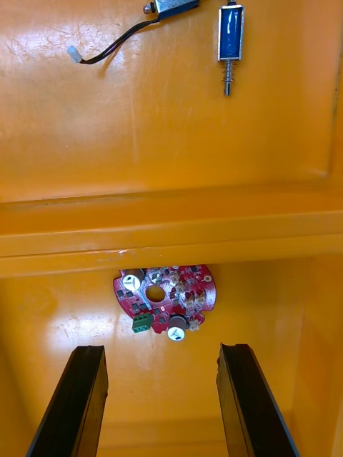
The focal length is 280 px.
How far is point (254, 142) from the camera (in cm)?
21.7
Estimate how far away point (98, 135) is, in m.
0.215
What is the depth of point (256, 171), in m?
0.224
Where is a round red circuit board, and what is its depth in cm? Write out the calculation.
Location: (187, 293)
Edge pixels: (119, 303), (216, 295)
Size in the image = sqrt((216 - 119)^2 + (303 - 295)^2) = 97 px
Actual size: about 8.9 cm
Depth = focal length * actual size / size in the image = 280 * 8.9 / 97 = 25.7 cm
